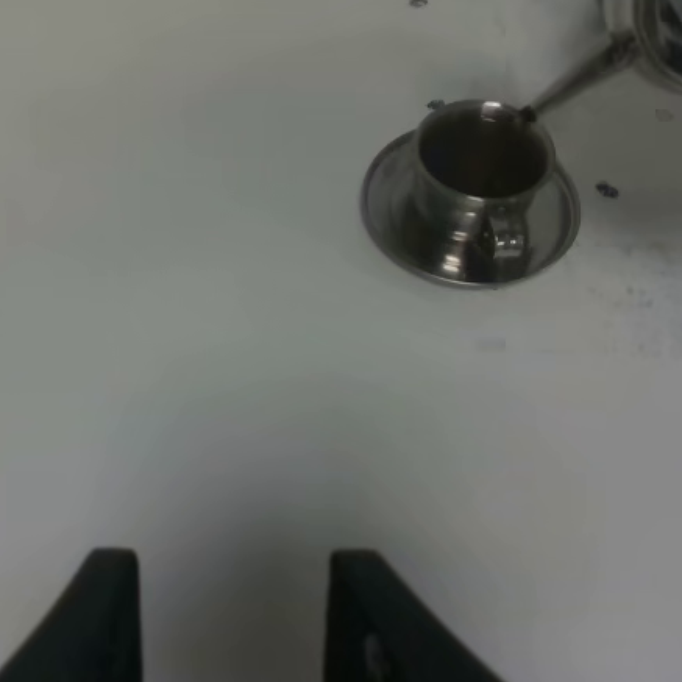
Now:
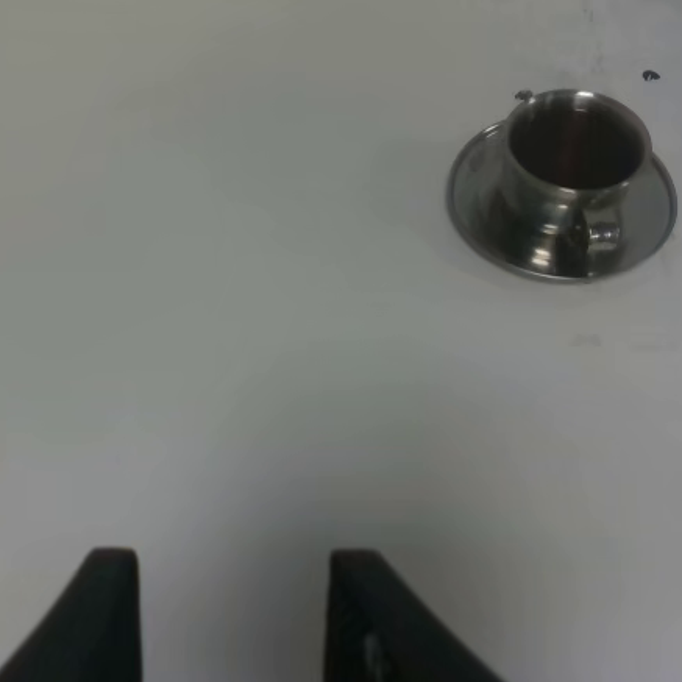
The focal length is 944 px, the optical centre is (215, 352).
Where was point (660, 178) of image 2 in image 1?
[564, 186]
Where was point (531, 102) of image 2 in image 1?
[441, 112]
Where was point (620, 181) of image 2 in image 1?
[525, 190]
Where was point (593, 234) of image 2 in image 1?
[499, 241]
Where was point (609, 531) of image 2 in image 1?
[515, 531]
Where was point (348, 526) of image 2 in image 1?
[264, 532]
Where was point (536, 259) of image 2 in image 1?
[446, 266]
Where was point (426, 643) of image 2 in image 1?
on the gripper
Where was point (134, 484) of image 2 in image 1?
[50, 494]
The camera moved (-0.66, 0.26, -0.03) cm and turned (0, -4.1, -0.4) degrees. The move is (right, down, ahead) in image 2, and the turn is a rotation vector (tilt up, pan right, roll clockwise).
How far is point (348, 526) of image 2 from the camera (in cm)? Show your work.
Same point in image 1: (264, 532)
Lens distortion: small
Without the rotation = (264, 532) rotated by (0, 4.1, 0.4) degrees = (331, 534)
Disparity in x = 331 - 348 = -17 px
Pixels from centre = 331 - 215 = 116 px
Depth = (focal length × move right - pixels from centre × move ahead) / disparity = (944 × (-0.66) - 116 × (-0.03)) / (-17) = (-623.04 - (-3.48)) / (-17) = -619.56 / (-17) = 36.4 cm
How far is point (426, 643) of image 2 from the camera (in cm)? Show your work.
Same point in image 1: it moves with the camera, so can't triangulate
Depth by eye ≈ 9.6 cm
